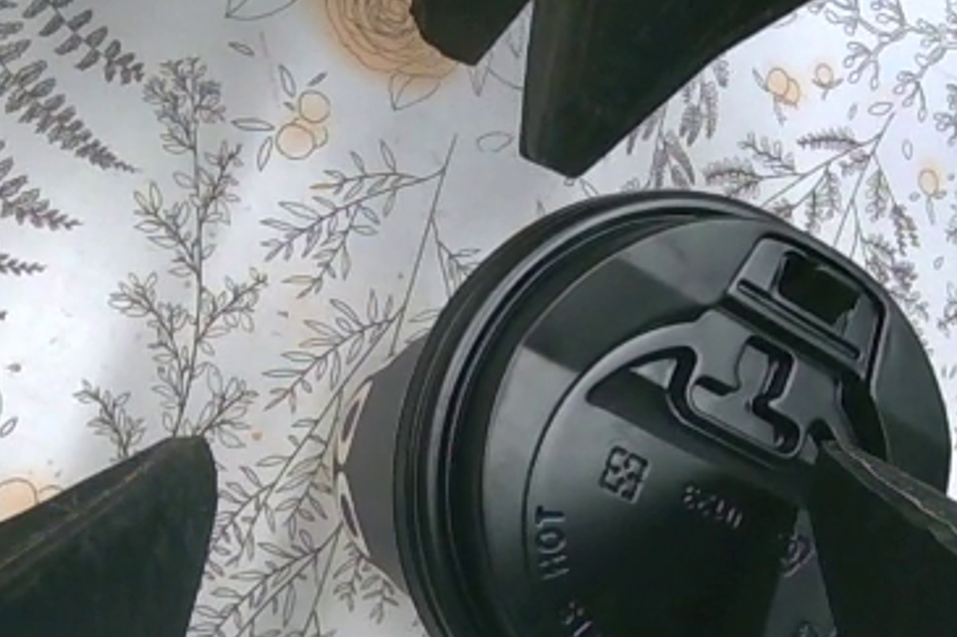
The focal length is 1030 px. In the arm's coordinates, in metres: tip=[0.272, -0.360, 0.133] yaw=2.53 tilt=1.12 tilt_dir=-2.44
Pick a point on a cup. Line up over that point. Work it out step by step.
Cup: pixel (575, 465)
Where the gripper would land: (512, 466)
Error right in the image ≈ 0.005 m
Error up in the image ≈ 0.000 m
Image right, in the arm's axes = (cos(yaw), sin(yaw)) = (cos(2.53), sin(2.53)) = (-0.819, 0.574)
Image up, in the arm's axes = (-sin(yaw), cos(yaw)) = (-0.574, -0.819)
Move = error right × image right + error up × image up = 0.005 × (-0.819, 0.574) + 0.000 × (-0.574, -0.819) = (-0.004, 0.003) m
New position = tip + move = (0.272, -0.360) + (-0.004, 0.003) = (0.268, -0.357) m
Length of the move = √((-0.004)² + 0.003²) = 0.005 m
Lined up already (within 0.02 m)? 0.005 < 0.02, so yes
